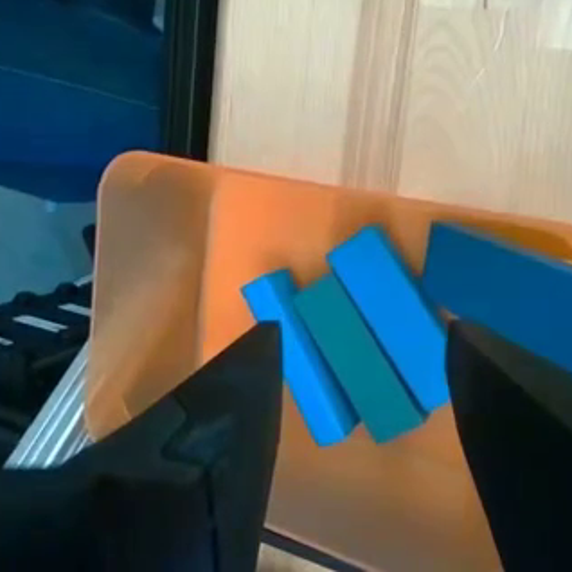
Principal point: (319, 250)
If the camera's axes are x right, y down, z forward, what are the coordinates of the slim green bar relative to the camera, in cm?
(2.7, 6.2, 23.7)
